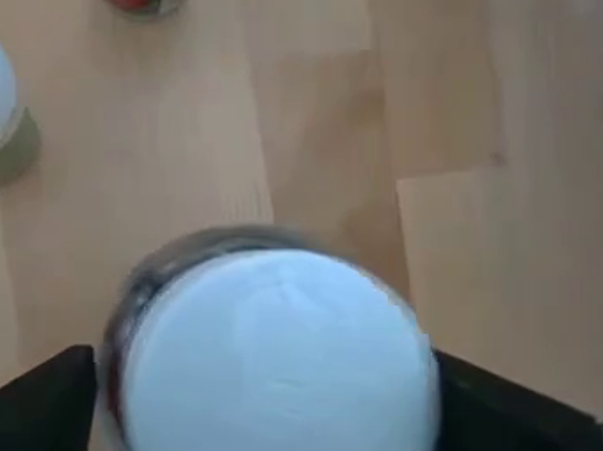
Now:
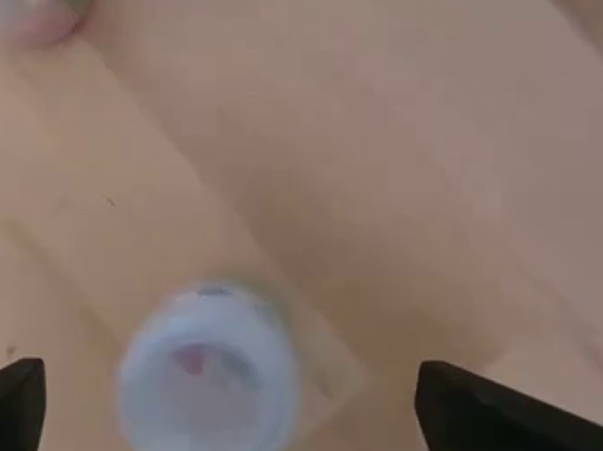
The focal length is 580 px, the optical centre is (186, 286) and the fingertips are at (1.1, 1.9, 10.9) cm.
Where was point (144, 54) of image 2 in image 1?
[36, 216]
